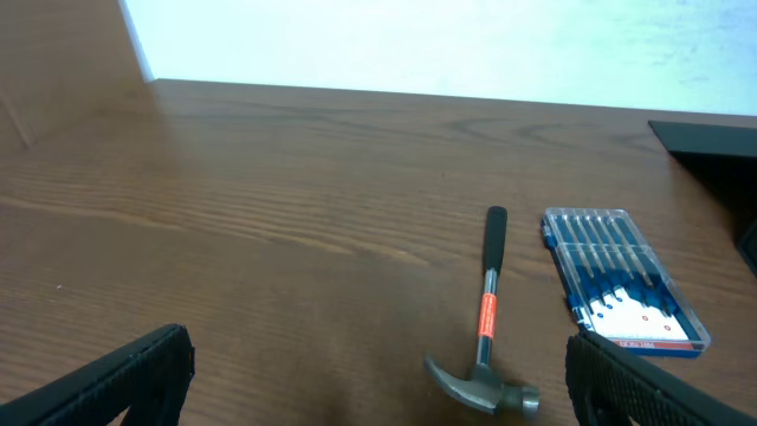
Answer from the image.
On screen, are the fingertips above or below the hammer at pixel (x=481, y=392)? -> Above.
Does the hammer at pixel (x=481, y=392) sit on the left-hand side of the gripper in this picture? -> Nope.
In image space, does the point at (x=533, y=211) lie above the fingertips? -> Yep.
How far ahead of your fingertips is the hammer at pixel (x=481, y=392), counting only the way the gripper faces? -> 3.0 inches.
